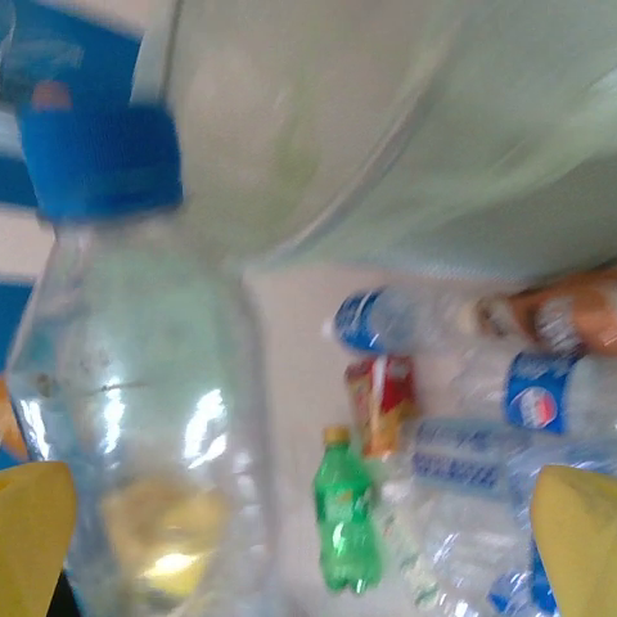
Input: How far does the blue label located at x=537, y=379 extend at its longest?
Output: about 5.3 centimeters
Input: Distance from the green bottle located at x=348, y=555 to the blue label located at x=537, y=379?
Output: about 26.7 centimeters
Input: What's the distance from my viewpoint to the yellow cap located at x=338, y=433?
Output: about 52.9 centimeters
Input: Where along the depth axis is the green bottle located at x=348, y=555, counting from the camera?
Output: about 48.9 centimeters
